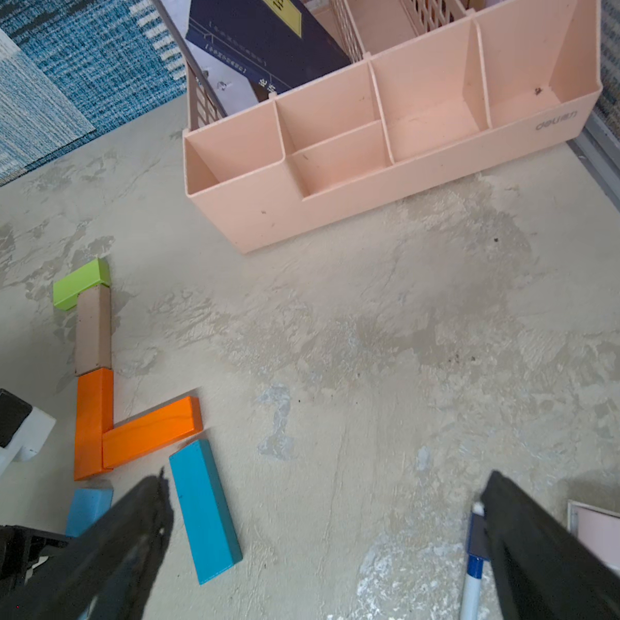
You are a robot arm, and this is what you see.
The alignment correction needed for the blue block at pixel [214, 545] in the gripper's own frame is 3.2 inches to the left and 6.7 inches down.
The fingertips would draw level with the orange block at pixel [173, 422] after a forward move of 6.4 inches.
Measured sideways from the fingers, the position of the orange block at pixel [173, 422] is 5.2 inches to the left.
To grasp the tan block at pixel [94, 308], the jaws have to slide left.
Looking down the gripper's axis, the fingertips are behind the tan block at pixel [94, 308] by 10.4 inches.
